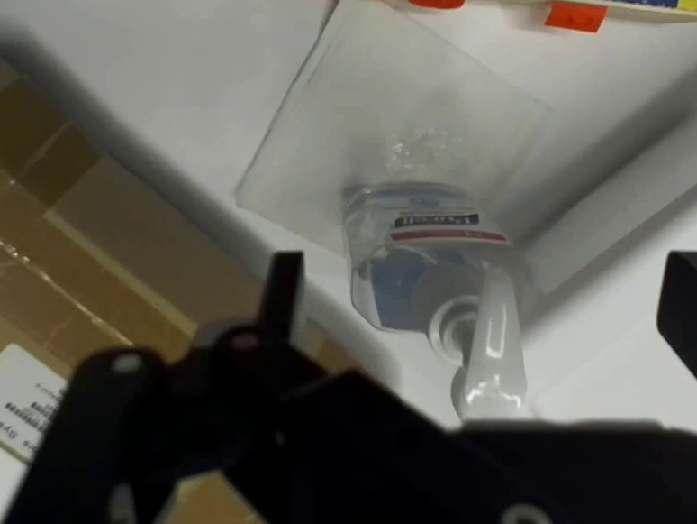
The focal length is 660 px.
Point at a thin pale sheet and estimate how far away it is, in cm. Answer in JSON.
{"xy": [401, 112], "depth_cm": 33.8}
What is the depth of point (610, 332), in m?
0.243
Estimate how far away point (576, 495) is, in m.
0.083
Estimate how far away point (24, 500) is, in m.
0.081
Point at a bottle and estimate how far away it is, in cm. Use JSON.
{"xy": [441, 277], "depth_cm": 23.3}
